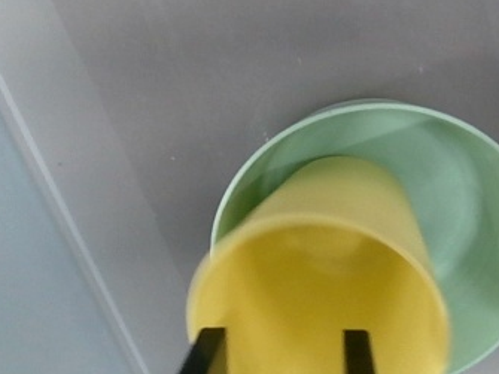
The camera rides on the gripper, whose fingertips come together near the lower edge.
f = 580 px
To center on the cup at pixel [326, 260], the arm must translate right.
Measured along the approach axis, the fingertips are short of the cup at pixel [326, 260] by 9 cm.
